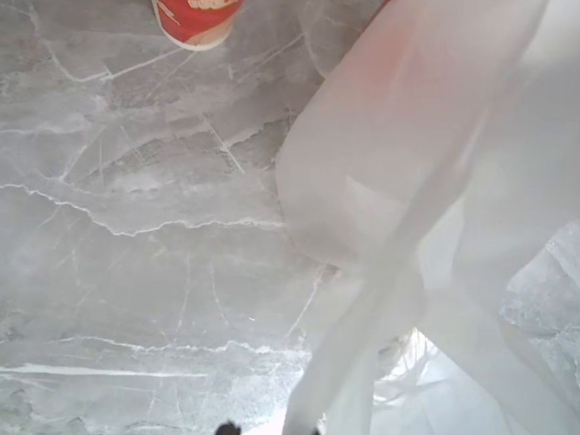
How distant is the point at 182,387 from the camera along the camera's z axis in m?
0.32

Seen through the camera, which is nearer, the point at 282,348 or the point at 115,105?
the point at 115,105

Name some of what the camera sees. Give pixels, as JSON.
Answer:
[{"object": "clear plastic carrier bag", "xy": [529, 115]}]

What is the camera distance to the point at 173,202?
31.7 centimetres

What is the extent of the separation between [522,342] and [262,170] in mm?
251

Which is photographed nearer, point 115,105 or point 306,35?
point 115,105

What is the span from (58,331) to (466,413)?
12.19 inches

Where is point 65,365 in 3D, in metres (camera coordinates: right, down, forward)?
(-0.151, 0.093, 0.297)

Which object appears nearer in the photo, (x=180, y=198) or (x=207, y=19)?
(x=207, y=19)

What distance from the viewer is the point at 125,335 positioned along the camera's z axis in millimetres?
307

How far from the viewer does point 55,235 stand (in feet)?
0.98

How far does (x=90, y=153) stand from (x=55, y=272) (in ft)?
0.26

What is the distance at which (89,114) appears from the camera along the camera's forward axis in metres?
0.30

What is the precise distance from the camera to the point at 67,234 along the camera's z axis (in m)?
0.30

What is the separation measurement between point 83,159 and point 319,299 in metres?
0.19

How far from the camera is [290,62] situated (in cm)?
34.1

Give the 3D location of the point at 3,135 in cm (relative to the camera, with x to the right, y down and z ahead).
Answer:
(-19.4, -5.2, 29.1)

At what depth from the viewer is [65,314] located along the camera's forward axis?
29.8cm
